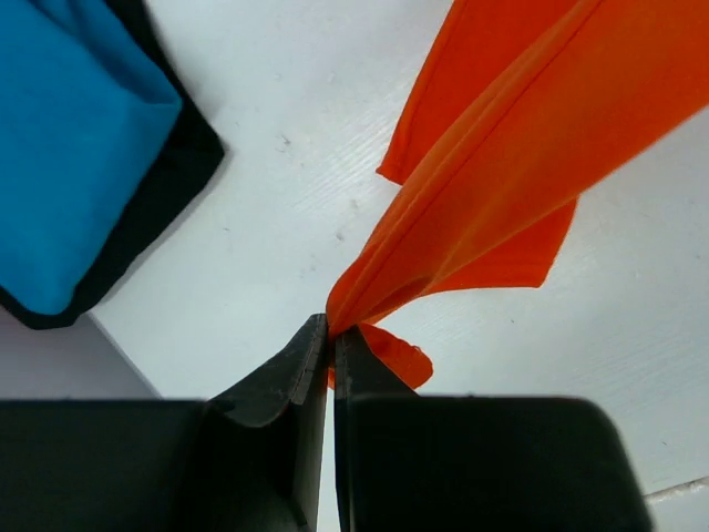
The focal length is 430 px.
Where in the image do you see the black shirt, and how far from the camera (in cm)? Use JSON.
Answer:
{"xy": [170, 186], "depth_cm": 33.9}

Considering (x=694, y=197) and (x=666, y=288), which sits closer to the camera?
(x=694, y=197)

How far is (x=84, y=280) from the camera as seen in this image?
0.381 meters

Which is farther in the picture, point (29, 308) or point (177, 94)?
point (29, 308)

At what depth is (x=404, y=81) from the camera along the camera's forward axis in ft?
1.002

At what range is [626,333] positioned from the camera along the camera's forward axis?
324mm

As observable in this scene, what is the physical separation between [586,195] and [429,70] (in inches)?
5.48

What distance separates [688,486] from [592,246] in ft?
0.727

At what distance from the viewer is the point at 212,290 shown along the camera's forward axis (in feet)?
1.326

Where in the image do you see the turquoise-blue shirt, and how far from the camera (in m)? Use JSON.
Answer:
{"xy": [67, 145], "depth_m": 0.297}

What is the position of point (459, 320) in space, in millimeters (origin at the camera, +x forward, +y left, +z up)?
(354, -89, -39)

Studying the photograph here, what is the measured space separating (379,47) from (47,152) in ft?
0.810

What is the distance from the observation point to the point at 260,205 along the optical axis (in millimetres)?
364

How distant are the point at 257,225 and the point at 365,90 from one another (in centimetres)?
14.1

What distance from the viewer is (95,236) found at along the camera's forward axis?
0.334 meters

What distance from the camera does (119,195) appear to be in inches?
12.47

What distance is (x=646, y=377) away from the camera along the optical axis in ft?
1.085

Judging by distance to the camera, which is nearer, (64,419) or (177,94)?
(64,419)

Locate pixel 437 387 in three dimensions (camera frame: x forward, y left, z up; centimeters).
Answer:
(37.9, -7.7, -10.0)
